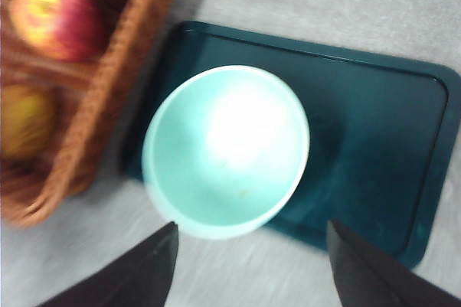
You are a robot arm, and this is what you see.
How far is the bowl at 226,151 laterally from where the fingertips are (cm)? No need to be exact. Return JSON. Positive means right. Answer: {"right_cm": -2}
How far apart are the fingertips and the yellow-brown fruit at 27,119 (cm)? No need to be exact. Return JSON. Answer: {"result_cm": 28}
tcp to the wicker basket at 100,119 along the approach axis, how far
Answer in cm. No need to be exact. Return JSON. Answer: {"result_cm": 19}
